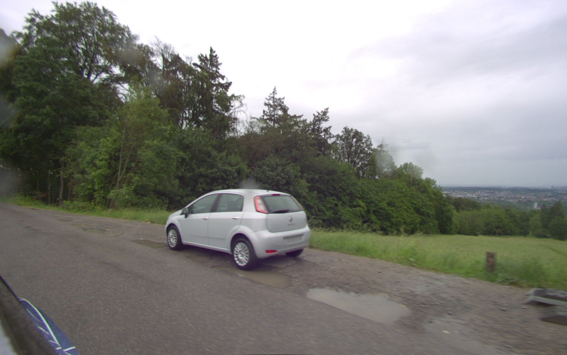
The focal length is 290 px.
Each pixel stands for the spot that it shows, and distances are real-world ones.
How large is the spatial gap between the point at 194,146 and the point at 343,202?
3119 cm

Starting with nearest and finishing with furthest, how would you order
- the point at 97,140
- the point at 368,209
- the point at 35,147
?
the point at 97,140, the point at 35,147, the point at 368,209

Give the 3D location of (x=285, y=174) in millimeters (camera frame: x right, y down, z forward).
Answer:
(883, -347, 43427)

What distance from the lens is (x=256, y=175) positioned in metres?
41.7

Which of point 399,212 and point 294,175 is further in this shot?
point 399,212

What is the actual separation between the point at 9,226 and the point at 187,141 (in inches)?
879

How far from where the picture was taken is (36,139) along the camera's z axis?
31775mm

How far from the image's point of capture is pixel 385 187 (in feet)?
241

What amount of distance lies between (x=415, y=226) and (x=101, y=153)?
231 feet

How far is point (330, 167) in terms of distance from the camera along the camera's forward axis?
171 feet

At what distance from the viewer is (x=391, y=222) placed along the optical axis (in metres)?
63.5

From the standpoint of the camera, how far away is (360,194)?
203 ft

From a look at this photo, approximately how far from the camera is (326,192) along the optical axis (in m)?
51.6

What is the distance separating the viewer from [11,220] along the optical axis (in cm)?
1233

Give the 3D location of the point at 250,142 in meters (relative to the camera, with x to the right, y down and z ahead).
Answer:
(-4.49, -5.11, 45.68)

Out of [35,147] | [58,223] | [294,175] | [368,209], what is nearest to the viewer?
[58,223]

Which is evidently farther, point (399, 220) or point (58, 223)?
point (399, 220)

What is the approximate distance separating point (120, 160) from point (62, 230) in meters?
20.1

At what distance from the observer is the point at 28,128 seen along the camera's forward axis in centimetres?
3225

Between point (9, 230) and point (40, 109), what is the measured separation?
97.3 ft

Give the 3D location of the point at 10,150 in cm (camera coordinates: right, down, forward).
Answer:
(-2955, -276, 3246)

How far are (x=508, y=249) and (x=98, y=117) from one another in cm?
5360

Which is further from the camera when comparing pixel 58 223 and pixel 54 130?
pixel 54 130
